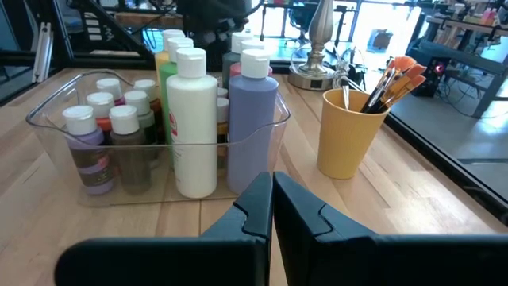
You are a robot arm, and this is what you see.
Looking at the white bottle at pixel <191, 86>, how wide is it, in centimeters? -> 4.5 centimeters wide.
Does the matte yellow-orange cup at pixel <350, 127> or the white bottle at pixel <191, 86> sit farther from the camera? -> Probably the matte yellow-orange cup.
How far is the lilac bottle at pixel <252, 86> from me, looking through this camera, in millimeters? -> The lilac bottle at pixel <252, 86> sits about 243 millimeters away.
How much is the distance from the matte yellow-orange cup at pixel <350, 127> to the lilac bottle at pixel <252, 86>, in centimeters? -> About 13.4 centimeters, straight-line.
